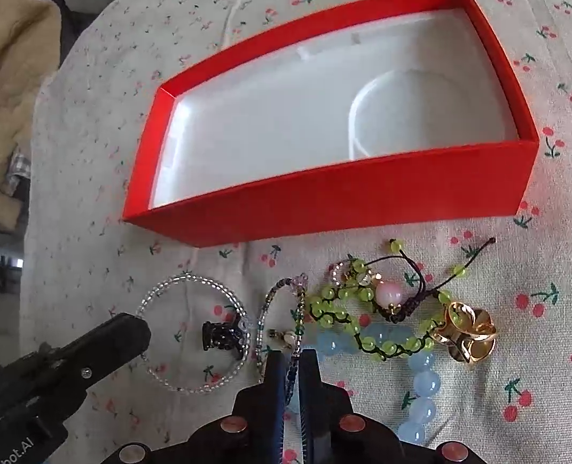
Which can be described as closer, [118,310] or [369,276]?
[369,276]

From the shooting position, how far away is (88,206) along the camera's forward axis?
28.8cm

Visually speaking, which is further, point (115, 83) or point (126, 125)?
point (115, 83)

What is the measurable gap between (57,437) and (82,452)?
8.81 inches

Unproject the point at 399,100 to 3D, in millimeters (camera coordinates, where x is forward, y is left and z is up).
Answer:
(124, -46, 56)

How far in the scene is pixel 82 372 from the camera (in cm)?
11.0

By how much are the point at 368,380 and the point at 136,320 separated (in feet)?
0.36

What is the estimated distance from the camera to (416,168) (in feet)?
0.31

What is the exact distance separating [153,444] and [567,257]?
0.824 feet

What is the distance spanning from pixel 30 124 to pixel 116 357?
80.0 cm

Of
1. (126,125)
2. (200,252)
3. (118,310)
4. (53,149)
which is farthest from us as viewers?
(53,149)

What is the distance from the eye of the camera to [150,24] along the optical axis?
329 millimetres

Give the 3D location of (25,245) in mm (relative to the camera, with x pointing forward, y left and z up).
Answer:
(508, 518, -5)

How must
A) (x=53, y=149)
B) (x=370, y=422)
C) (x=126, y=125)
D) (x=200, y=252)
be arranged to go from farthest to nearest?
(x=53, y=149) → (x=126, y=125) → (x=200, y=252) → (x=370, y=422)

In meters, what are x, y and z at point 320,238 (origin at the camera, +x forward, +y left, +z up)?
(0.160, -0.017, -0.003)

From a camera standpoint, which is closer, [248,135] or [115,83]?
[248,135]

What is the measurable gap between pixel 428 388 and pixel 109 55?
1.696 feet

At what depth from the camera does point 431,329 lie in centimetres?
11.7

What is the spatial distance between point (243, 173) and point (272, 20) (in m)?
0.15

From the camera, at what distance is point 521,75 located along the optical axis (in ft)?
0.42

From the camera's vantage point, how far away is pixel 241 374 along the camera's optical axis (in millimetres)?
161

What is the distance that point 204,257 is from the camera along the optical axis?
0.637ft

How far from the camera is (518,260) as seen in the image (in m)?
0.11
